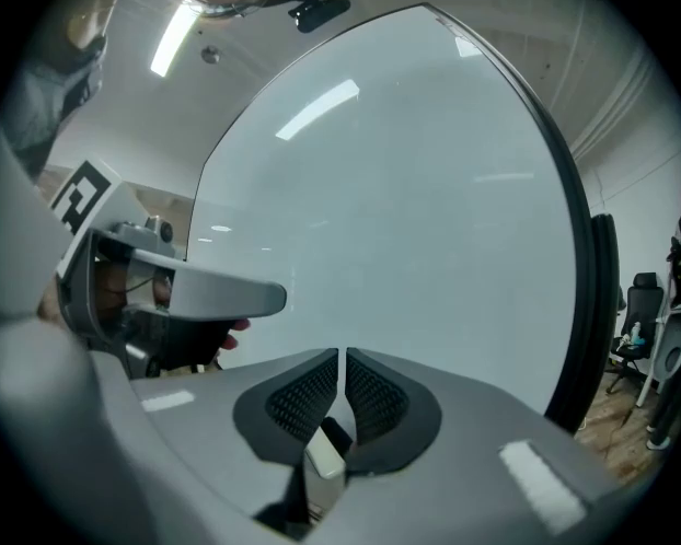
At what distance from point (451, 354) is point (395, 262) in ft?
0.294

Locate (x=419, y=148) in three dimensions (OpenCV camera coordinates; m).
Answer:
(0.074, -0.116, 0.124)

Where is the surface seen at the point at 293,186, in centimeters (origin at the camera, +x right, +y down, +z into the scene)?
(-6.5, -11.9, 21.0)

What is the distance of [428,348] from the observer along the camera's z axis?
12.1cm

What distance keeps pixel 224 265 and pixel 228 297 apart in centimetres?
32.1

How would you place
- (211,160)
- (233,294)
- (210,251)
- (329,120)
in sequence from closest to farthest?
(233,294) < (329,120) < (210,251) < (211,160)

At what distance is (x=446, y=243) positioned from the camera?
4.61 inches

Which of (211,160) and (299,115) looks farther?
(211,160)

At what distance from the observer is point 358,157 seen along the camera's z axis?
0.157 m

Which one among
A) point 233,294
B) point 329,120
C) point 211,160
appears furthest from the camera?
point 211,160

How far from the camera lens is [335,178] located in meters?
0.172

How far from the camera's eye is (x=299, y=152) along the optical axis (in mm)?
207

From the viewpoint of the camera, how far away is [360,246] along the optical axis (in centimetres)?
15.6

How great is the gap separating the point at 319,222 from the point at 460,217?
0.460ft

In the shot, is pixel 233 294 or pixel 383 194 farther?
pixel 383 194

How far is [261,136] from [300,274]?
0.347 m

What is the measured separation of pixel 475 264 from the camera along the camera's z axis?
4.14 inches

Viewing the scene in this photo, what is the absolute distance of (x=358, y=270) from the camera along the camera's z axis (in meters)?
0.157

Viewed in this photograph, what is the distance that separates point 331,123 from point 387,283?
221 millimetres

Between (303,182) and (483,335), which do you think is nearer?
(483,335)

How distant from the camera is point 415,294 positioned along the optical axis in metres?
0.129

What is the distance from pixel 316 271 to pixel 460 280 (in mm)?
139

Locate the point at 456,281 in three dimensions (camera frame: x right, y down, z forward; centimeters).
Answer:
(8.9, 0.8, 11.3)
